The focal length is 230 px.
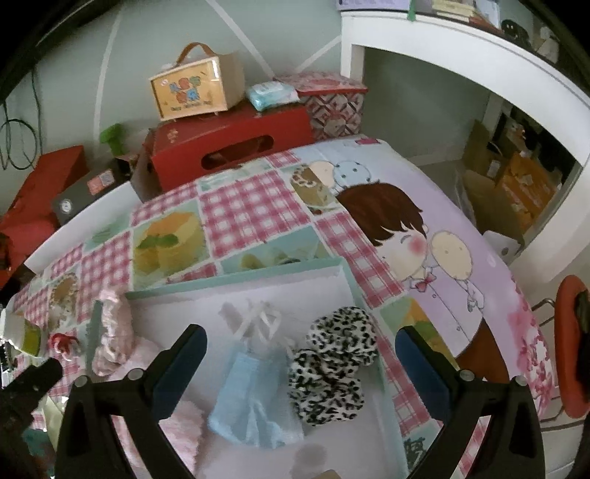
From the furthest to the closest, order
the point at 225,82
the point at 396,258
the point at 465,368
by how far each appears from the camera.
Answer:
the point at 225,82, the point at 396,258, the point at 465,368

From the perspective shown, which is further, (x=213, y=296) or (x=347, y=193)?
(x=347, y=193)

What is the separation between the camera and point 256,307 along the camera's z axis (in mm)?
207

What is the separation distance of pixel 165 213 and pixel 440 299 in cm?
36.5

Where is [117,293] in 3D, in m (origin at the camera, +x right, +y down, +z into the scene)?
(-0.181, 0.034, 0.171)

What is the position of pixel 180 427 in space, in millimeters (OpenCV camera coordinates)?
(-93, 132, 123)

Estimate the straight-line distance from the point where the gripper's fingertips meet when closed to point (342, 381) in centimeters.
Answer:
6.3

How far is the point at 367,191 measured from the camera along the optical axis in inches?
11.24

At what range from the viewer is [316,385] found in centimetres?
14.6

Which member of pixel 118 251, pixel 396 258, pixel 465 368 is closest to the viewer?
pixel 465 368

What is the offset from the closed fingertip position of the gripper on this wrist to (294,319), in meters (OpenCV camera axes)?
(-0.005, 0.017, 0.070)

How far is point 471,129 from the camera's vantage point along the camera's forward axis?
36.57 inches

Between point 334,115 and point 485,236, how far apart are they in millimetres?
436

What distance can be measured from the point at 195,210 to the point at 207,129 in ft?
0.671

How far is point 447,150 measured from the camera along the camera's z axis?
39.96 inches

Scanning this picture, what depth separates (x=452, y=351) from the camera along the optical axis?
6.58 inches

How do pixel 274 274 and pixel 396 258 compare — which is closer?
pixel 274 274

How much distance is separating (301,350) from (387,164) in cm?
30.7

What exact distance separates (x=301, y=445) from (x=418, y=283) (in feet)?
0.617

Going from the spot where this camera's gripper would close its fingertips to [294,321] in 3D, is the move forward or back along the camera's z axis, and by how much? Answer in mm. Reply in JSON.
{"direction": "forward", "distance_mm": 69}

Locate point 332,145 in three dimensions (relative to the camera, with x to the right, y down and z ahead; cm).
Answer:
(6.0, -20.3, 36.4)

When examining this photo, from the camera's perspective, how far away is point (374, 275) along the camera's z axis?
222 millimetres

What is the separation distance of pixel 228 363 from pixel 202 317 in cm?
5.4

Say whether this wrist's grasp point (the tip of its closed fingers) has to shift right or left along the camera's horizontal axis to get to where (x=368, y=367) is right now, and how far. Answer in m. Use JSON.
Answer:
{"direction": "right", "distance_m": 0.054}

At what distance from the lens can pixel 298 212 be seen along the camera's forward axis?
27.3 cm

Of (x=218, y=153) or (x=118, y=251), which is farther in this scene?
(x=218, y=153)

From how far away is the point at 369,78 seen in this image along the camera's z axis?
58.5 cm
